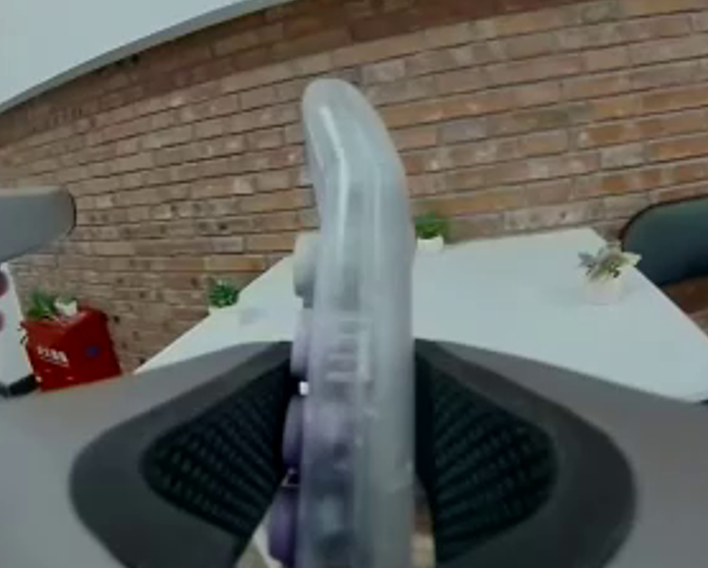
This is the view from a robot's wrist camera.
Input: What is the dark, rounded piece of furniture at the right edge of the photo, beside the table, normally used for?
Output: Sitting on
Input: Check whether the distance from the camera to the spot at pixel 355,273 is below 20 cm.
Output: Yes.
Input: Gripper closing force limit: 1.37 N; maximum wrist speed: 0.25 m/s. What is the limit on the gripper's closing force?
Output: The gripper's closing force is limited to 1.37 N.
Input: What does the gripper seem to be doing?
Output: It is holding a long, translucent object upright between its two jaws.
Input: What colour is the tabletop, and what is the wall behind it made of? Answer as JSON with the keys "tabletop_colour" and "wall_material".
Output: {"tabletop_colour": "white", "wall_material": "brick"}
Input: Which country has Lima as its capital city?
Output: Peru
